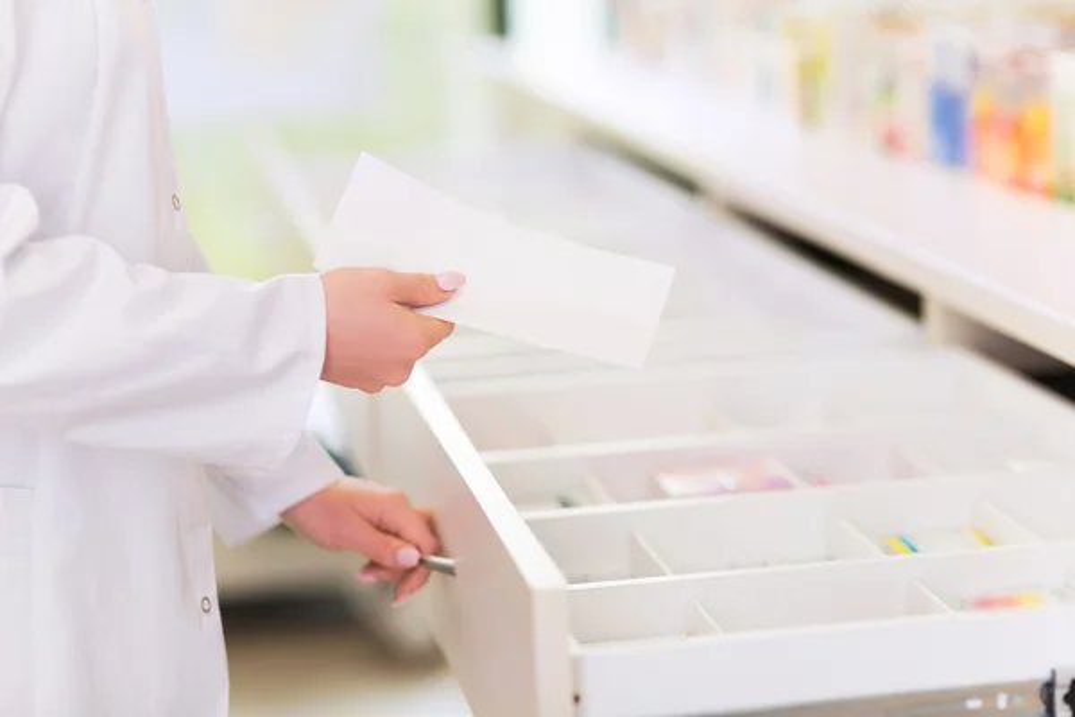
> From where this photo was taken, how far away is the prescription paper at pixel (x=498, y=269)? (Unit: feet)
about 5.0 ft
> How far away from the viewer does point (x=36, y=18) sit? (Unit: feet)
about 4.9 ft
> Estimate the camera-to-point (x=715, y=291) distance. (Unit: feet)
about 7.0 ft
